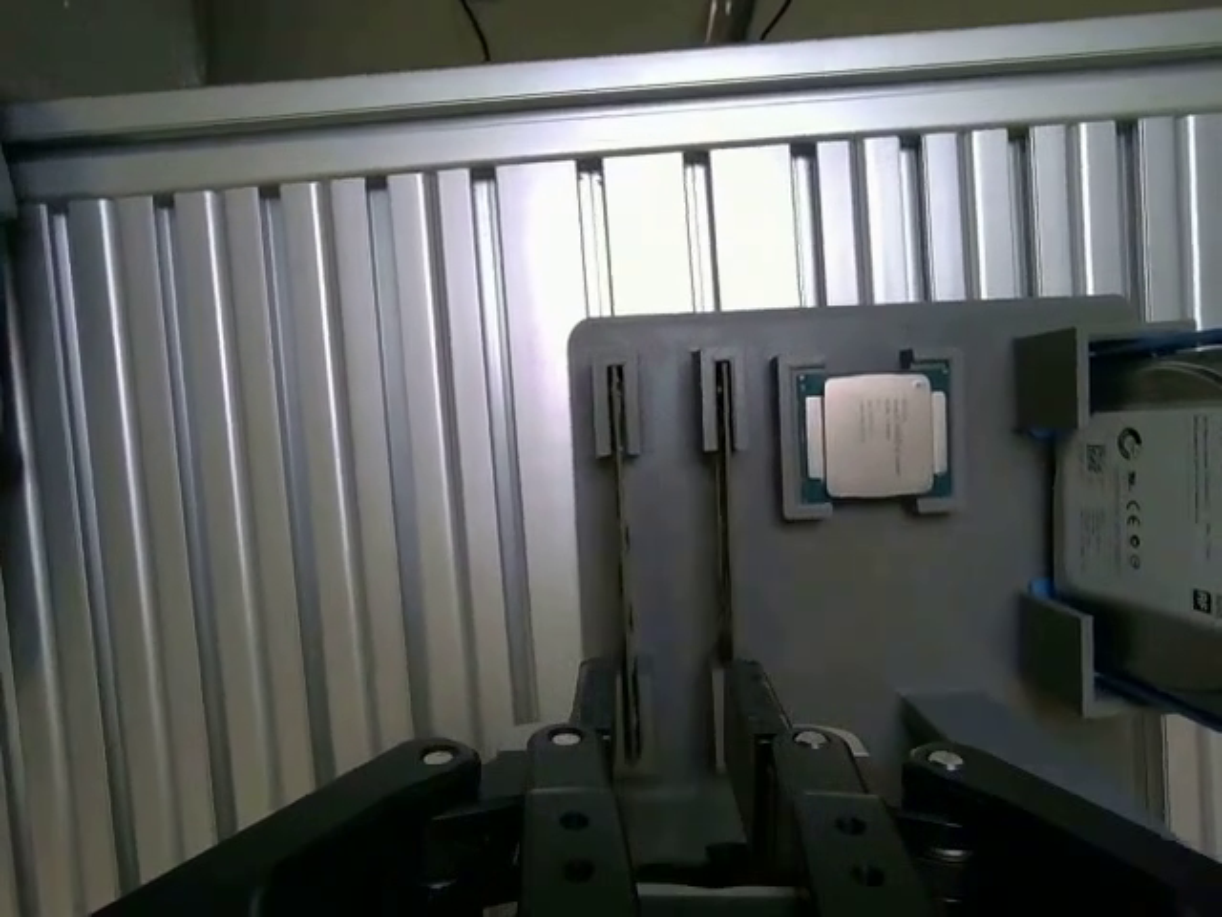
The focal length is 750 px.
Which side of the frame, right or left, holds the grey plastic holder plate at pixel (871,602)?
right

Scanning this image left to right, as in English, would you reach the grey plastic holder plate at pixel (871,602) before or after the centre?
after

